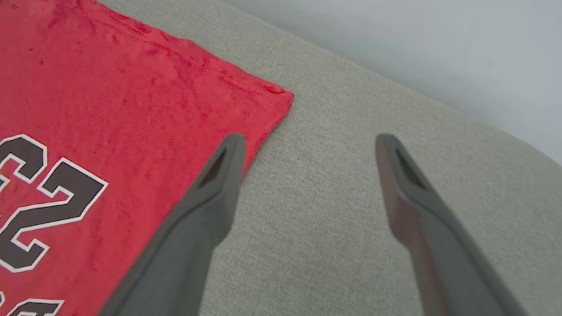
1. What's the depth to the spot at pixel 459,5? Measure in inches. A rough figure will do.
16 in
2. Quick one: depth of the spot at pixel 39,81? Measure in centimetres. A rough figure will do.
30 cm
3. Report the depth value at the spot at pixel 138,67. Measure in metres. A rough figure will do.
0.32 m
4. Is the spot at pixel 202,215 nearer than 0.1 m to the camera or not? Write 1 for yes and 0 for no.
1
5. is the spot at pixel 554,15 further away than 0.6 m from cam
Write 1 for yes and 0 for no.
0
